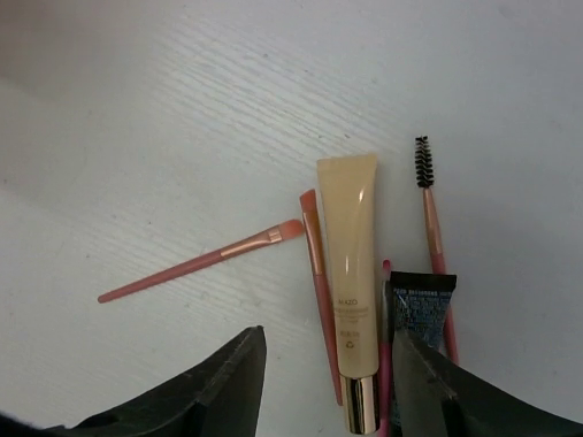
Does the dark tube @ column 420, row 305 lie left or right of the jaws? right
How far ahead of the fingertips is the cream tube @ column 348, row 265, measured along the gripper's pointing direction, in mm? 48 mm
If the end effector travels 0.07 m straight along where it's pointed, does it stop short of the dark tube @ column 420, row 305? no
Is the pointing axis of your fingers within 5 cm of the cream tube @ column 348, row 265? yes
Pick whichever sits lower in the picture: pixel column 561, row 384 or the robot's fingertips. pixel column 561, row 384
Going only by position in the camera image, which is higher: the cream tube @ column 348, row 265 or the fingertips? the cream tube @ column 348, row 265
